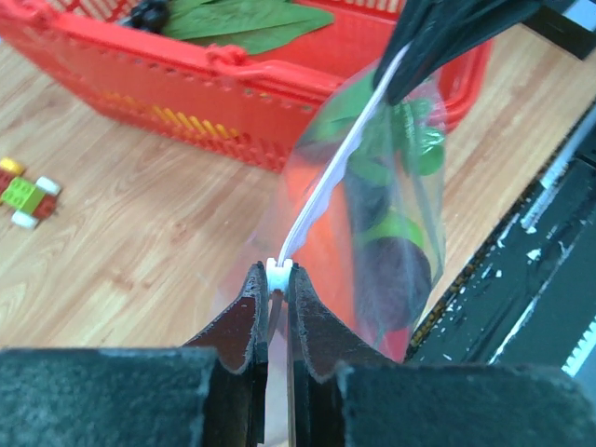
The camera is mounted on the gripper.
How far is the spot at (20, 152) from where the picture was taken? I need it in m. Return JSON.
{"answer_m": 0.521}
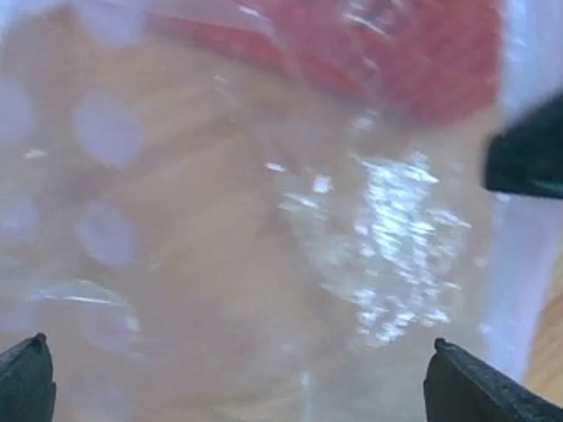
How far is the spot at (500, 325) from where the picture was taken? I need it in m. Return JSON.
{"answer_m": 0.236}
